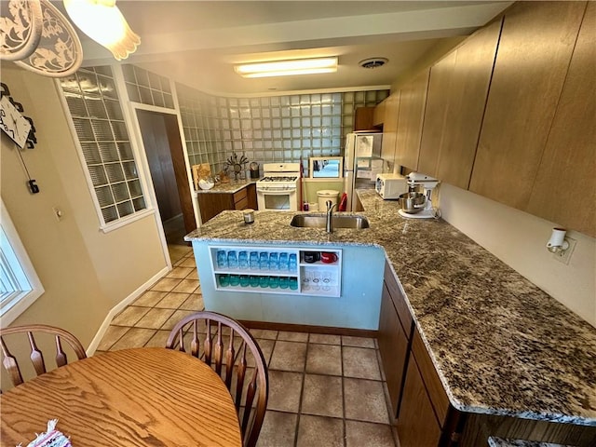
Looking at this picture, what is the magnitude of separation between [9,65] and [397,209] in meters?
3.13

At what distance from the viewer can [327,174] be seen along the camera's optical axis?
4672 mm

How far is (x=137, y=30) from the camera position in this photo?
1.61m

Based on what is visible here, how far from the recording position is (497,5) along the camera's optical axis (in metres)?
1.28

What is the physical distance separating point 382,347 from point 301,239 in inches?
36.9

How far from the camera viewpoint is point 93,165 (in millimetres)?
2111

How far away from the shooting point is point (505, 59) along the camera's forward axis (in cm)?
92

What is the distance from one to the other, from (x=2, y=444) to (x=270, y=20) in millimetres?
2275

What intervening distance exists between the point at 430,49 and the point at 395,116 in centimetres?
66

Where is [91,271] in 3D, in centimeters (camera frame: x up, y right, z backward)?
(-41, -178, -202)

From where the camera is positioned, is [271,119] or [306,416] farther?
[271,119]

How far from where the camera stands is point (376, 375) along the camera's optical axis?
163 centimetres

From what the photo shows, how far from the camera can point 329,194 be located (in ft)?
14.6

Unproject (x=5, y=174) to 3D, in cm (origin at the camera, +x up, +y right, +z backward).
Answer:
(29, -172, -137)

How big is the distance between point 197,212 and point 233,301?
7.38 feet

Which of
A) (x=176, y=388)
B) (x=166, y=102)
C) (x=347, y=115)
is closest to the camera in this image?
(x=176, y=388)

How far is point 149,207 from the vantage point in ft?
9.04

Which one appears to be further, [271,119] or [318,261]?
[271,119]

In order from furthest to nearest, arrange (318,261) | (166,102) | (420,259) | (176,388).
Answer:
(166,102)
(318,261)
(420,259)
(176,388)

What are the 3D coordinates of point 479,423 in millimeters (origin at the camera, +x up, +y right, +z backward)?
(-578, 524, -675)

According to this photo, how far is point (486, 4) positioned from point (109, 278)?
3475 millimetres

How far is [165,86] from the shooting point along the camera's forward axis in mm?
3070

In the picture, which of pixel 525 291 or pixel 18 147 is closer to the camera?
pixel 525 291
